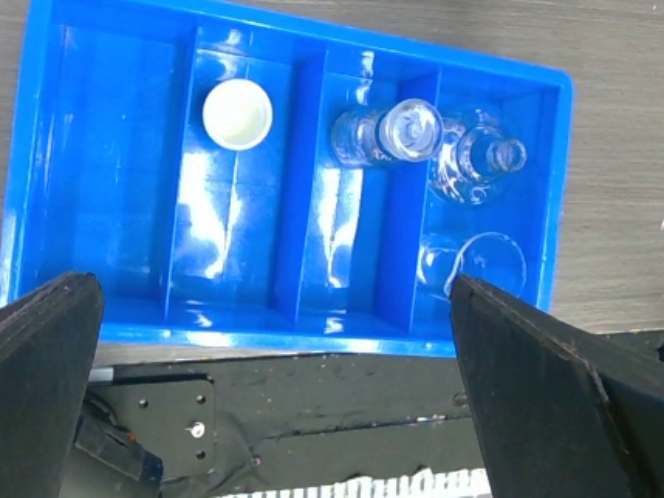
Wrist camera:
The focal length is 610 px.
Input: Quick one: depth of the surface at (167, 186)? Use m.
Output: 0.411 m
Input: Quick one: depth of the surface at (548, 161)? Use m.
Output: 0.424 m
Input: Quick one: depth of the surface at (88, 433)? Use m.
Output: 0.302 m
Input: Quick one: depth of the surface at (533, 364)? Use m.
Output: 0.107 m
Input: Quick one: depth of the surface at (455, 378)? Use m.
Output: 0.510 m
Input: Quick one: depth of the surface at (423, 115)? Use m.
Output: 0.367 m
